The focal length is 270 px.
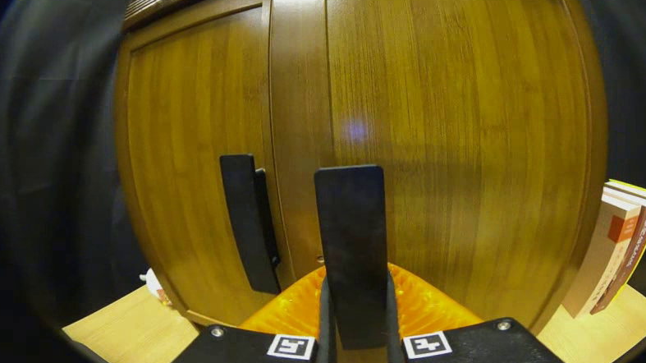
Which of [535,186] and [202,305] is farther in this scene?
[202,305]

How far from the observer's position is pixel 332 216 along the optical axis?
126 mm

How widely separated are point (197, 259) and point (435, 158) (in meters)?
0.304

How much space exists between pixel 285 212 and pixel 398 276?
0.092 metres

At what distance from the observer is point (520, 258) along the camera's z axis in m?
0.186

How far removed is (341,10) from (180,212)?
11.40 inches

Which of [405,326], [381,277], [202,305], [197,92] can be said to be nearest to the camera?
[405,326]

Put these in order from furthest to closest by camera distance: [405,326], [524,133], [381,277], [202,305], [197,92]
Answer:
[202,305]
[197,92]
[524,133]
[381,277]
[405,326]

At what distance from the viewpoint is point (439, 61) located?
153mm

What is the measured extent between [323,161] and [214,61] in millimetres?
166

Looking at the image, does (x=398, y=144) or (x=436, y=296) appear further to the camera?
(x=398, y=144)

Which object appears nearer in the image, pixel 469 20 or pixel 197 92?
pixel 469 20

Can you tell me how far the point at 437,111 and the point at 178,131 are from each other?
9.96 inches

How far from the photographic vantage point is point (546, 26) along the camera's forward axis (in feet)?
0.404

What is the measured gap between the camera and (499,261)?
0.189m

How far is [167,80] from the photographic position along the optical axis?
237 mm

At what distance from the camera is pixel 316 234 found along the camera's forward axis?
0.602ft

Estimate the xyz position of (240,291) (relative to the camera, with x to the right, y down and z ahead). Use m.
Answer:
(-0.107, 0.161, 0.297)

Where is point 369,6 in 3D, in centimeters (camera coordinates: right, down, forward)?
(3.0, -14.2, 14.8)

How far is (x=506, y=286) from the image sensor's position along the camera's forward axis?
19.6 centimetres

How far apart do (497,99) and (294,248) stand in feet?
0.648

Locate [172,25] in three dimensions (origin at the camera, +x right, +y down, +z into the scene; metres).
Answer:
(-0.186, -0.193, 0.217)

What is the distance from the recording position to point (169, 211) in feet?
0.938
